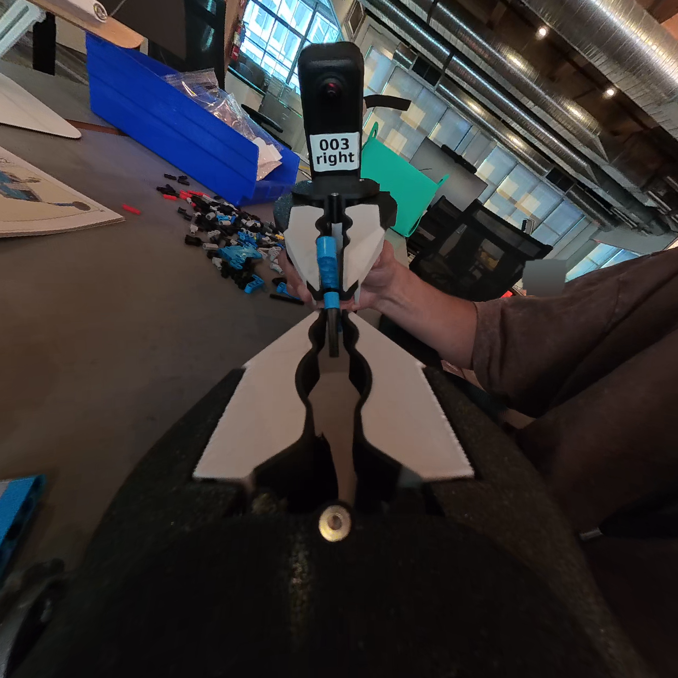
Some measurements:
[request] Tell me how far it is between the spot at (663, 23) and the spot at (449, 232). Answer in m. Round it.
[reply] 3.6
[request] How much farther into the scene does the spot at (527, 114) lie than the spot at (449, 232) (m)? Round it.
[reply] 2.9
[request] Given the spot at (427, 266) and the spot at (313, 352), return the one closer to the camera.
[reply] spot at (313, 352)
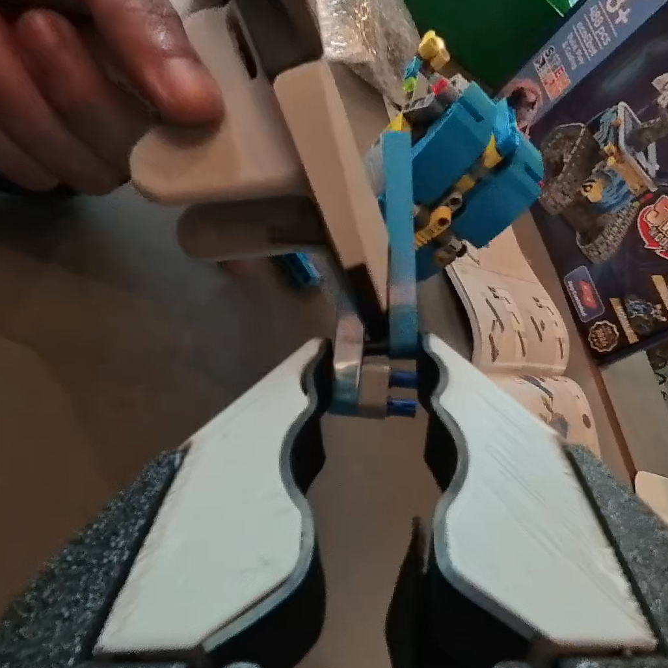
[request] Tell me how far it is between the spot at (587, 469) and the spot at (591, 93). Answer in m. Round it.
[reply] 0.5
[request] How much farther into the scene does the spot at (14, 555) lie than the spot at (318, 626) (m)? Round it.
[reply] 0.1
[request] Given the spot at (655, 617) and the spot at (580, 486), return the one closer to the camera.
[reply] spot at (655, 617)
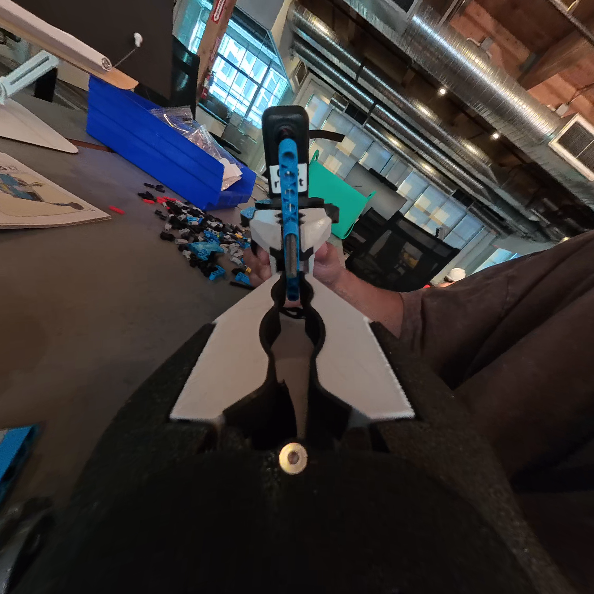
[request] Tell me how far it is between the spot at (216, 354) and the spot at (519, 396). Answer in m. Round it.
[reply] 0.3
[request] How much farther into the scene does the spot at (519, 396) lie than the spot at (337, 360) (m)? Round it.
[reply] 0.2
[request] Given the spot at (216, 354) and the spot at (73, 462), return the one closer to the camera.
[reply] spot at (216, 354)
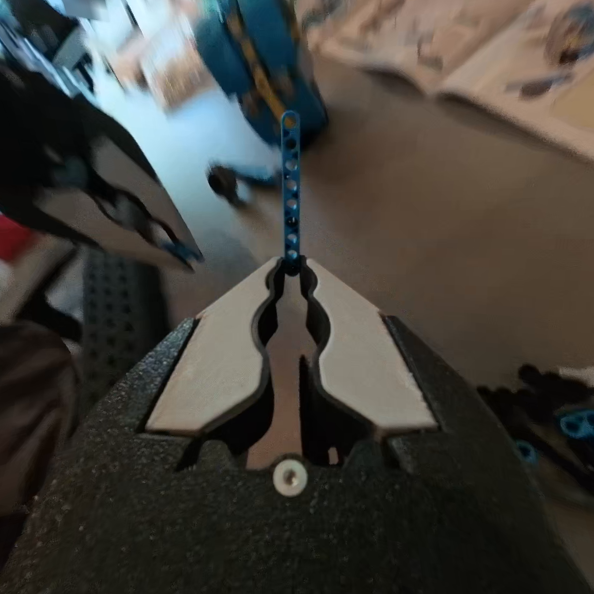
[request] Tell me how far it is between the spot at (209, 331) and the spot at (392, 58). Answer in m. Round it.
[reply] 0.3
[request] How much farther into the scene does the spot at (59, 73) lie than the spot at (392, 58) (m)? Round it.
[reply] 2.0
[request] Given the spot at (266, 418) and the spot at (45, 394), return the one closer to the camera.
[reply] spot at (266, 418)
